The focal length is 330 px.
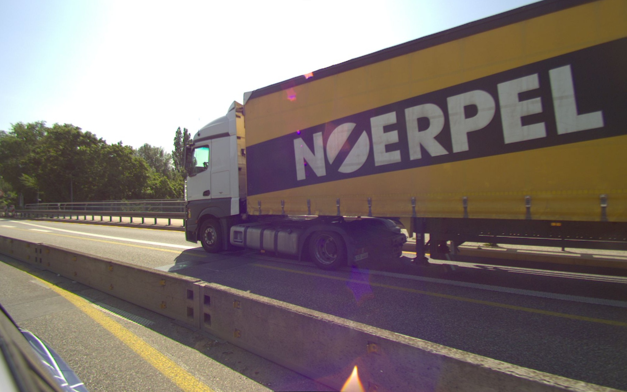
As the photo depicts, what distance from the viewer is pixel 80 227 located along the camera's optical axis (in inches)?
696

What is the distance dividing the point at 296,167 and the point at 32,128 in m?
92.3

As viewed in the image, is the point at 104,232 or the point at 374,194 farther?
the point at 104,232

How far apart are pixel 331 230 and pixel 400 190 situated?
1623 millimetres

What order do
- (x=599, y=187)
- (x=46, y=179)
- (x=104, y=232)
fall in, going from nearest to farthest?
1. (x=599, y=187)
2. (x=104, y=232)
3. (x=46, y=179)

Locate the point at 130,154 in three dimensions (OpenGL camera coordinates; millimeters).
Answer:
(-20505, 4582, -37547)

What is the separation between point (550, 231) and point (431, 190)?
1.66 meters

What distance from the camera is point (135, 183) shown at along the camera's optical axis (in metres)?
34.8

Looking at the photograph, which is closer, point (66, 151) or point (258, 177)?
point (258, 177)

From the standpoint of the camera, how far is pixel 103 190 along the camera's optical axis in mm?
33010

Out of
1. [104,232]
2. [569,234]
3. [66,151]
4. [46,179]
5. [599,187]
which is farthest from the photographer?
[46,179]

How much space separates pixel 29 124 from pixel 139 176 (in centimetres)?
6003

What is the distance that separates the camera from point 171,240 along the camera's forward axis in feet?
35.7

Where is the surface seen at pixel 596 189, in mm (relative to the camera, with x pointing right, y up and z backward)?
(3574, 58, -4050)

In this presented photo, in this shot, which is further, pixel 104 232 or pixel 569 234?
pixel 104 232

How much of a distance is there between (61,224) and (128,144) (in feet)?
66.6

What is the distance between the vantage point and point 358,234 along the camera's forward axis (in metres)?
6.51

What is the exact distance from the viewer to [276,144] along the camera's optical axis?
7.25m

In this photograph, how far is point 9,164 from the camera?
61.0m

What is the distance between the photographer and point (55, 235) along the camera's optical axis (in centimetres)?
1368

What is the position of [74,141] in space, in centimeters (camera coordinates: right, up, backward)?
(-2632, 585, -3672)

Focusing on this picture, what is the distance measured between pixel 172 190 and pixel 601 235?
38332 millimetres

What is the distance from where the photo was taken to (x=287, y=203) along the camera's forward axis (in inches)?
316
